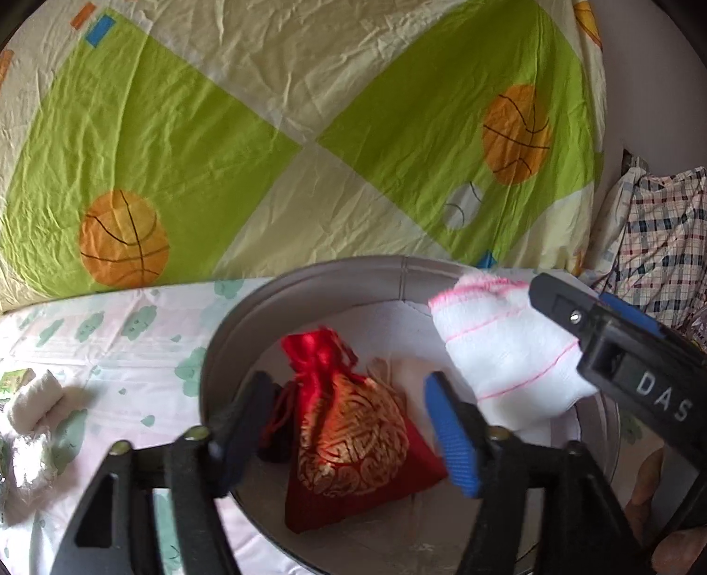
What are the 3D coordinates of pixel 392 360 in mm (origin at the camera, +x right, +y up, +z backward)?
(30, -55, -211)

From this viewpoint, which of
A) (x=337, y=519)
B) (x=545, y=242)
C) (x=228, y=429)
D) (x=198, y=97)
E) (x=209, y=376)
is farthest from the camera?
(x=545, y=242)

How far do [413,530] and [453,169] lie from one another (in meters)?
0.385

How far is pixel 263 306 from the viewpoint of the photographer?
22.0 cm

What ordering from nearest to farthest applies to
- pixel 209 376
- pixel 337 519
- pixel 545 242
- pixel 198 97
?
pixel 337 519 < pixel 209 376 < pixel 198 97 < pixel 545 242

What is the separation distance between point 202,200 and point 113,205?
4.78 inches

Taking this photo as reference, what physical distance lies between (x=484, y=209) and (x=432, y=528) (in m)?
0.389

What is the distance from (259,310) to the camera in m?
0.214

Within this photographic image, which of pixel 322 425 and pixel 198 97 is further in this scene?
pixel 198 97

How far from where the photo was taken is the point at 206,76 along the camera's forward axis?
20.6 centimetres

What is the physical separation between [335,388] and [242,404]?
0.066m

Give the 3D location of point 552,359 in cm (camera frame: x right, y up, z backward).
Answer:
(11.2, -3.8, -12.8)

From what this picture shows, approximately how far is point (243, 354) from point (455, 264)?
210 mm

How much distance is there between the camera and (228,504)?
0.122 meters

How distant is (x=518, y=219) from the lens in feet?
1.280

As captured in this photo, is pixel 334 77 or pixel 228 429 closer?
pixel 228 429

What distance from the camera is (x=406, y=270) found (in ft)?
0.943

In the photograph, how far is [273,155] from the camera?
0.280 metres

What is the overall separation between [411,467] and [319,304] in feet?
0.593

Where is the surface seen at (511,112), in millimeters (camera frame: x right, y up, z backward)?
(223, 249, -302)

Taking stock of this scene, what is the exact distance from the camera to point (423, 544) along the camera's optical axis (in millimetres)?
104

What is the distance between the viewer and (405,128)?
308mm
